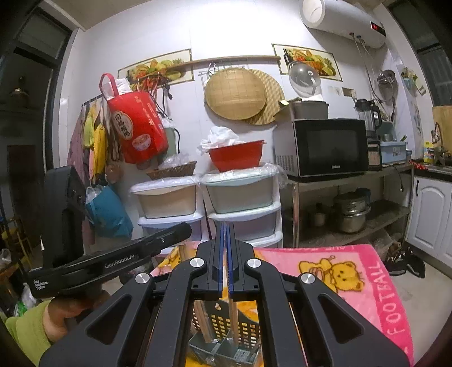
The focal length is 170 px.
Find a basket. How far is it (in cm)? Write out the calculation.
Position in the image: (186, 170)
Opposite edges: (149, 177), (195, 167)
Size in pixels = √((195 - 149)² + (177 - 167)²) = 47 px
Physical size ≈ 23.1 cm
Depth = focal length × physical size / size in pixels = 170 × 23.1 / 47 = 83.6 cm
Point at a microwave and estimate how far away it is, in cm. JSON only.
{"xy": [311, 149], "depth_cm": 68.9}
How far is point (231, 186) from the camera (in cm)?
72.4
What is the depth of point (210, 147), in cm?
77.1
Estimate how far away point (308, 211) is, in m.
1.02
